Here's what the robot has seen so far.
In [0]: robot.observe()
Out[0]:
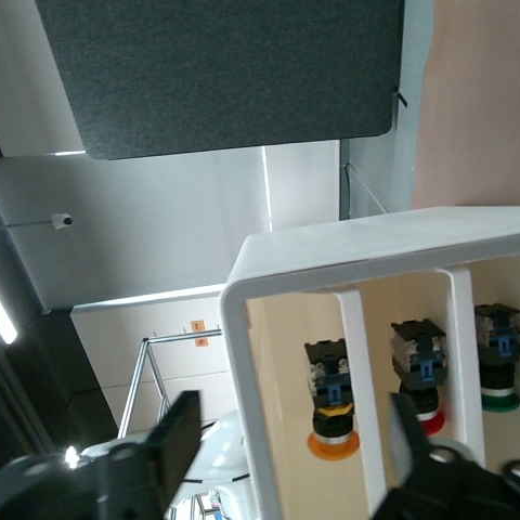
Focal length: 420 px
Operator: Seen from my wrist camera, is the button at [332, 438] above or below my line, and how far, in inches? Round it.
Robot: 3 inches down.
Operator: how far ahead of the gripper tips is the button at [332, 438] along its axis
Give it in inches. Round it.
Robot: 5 inches.
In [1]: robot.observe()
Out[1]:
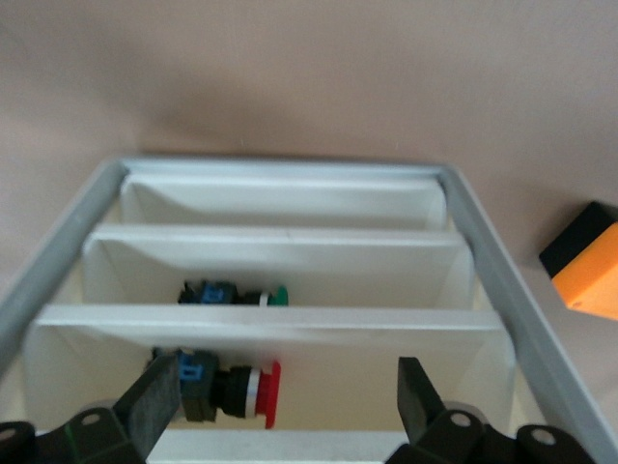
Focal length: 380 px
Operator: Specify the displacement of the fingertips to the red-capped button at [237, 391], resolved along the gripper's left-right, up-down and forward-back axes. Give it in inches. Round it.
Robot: 1 inch to the left; 1 inch down; 2 inches forward.
